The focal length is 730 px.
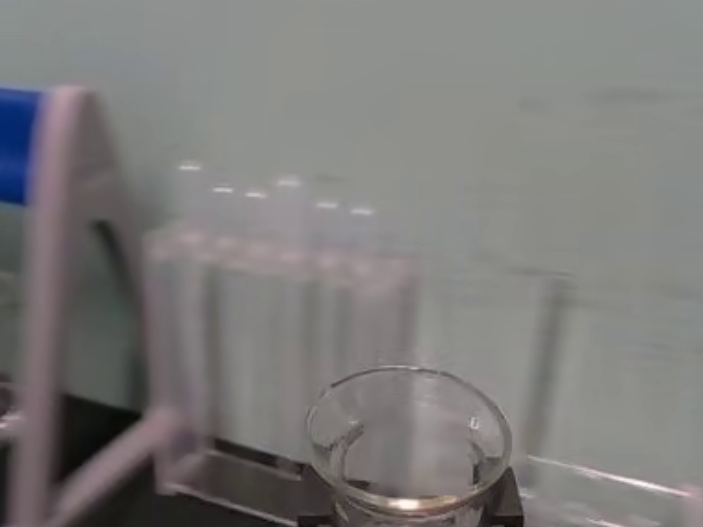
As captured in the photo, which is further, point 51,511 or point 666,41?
point 51,511

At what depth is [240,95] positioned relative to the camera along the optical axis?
0.47 m

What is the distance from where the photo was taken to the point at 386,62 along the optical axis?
0.43 metres

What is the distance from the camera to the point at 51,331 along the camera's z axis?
1.410ft

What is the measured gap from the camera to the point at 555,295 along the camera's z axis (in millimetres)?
427

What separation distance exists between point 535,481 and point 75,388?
389 millimetres

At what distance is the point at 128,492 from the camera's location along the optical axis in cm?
50.1

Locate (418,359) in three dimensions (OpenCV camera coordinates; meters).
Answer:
(0.044, 0.062, 0.478)

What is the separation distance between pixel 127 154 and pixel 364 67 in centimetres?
19.7

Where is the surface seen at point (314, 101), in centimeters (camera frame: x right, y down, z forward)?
(-2.3, -10.1, 45.3)

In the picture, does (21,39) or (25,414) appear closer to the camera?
(25,414)

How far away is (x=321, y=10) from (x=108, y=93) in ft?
0.58

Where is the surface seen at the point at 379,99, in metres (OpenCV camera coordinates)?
(0.017, -0.098, 0.435)

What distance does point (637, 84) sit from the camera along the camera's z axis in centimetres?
37.4

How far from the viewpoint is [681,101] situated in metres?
0.37

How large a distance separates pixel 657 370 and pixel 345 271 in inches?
7.41

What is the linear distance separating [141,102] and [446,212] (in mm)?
228

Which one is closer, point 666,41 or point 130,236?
point 666,41

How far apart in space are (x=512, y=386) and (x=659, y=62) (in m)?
0.21

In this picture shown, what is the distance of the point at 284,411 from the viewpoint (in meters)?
0.53

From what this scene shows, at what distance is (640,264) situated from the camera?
0.40 metres
